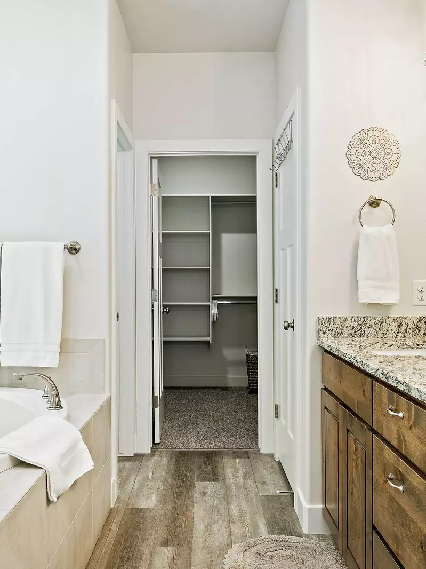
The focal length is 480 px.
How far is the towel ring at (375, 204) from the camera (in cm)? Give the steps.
Opposite edges: (358, 214), (396, 214)
True span ≈ 17.8 cm
Span in the image = 396 − 358 = 38 px
Distance from the camera = focal length × true span ÷ span in the image = 480 × 17.8 ÷ 38 = 224.8 cm
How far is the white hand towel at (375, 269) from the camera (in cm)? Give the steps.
Opposite edges: (379, 226), (378, 303)
True span ≈ 34.7 cm
Span in the image = √((379 − 378)² + (303 − 226)²) = 77 px
Distance from the camera = focal length × true span ÷ span in the image = 480 × 34.7 ÷ 77 = 216.3 cm
